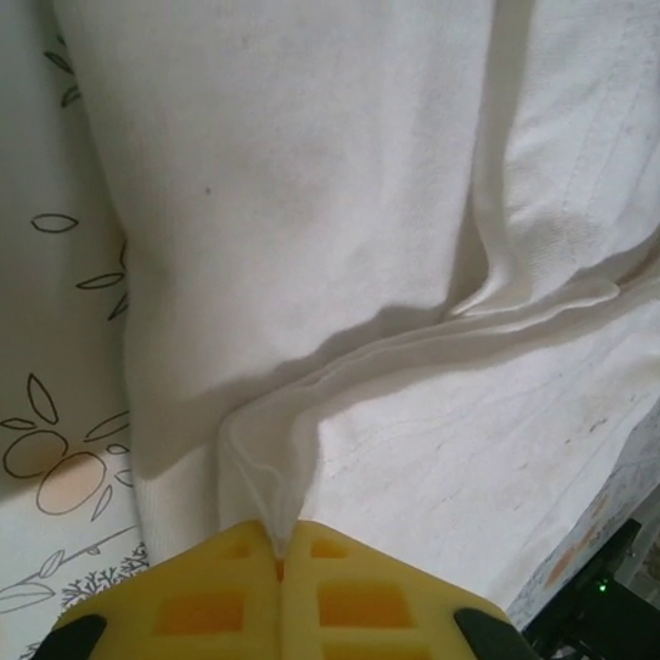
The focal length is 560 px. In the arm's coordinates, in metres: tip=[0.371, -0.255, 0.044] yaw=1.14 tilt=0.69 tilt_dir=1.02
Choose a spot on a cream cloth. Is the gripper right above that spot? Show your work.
Cream cloth: at (379, 215)
Going straight down, the gripper lands at: (227, 498)
Error right in the picture ≈ 0.040 m
Error up in the picture ≈ 0.045 m
Picture right, in the arm's axes = (cos(yaw), sin(yaw)) = (cos(1.14), sin(1.14)) = (0.418, 0.909)
Picture up, in the arm's axes = (-sin(yaw), cos(yaw)) = (-0.909, 0.418)
Move = error right * picture right + error up * picture up = 0.040 * (0.418, 0.909) + 0.045 * (-0.909, 0.418) = (-0.024, 0.055) m
Goal = tip + move = (0.371, -0.255) + (-0.024, 0.055) = (0.347, -0.200) m
Length of the move = sqrt((-0.024)^2 + 0.055^2) = 0.060 m
Lined up (within 0.02 m)? 0.060 >= 0.02, so no
